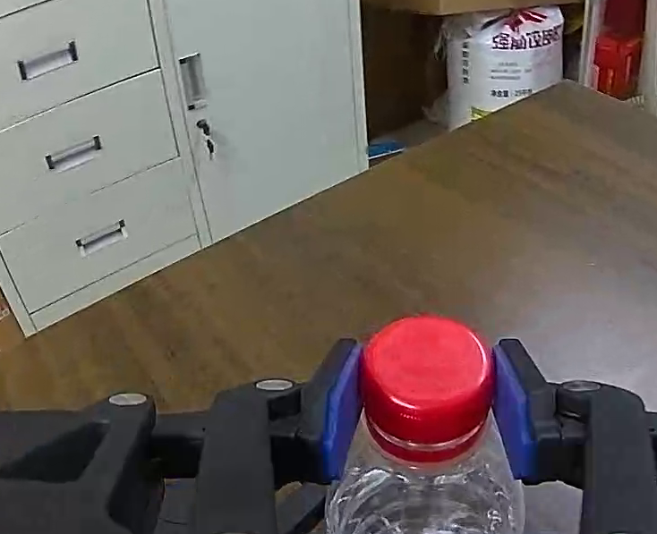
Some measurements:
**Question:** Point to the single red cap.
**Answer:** column 426, row 375

